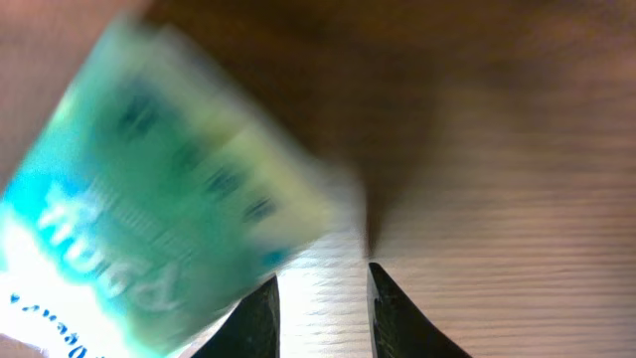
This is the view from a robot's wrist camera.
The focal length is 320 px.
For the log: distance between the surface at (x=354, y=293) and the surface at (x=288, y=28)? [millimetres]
85 mm
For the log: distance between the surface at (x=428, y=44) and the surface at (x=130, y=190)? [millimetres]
81 mm
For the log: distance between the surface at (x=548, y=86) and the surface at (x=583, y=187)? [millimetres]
38 mm
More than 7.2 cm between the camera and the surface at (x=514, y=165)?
Yep
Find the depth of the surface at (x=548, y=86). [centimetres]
8.5 cm
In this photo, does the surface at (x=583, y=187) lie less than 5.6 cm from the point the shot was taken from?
Nope
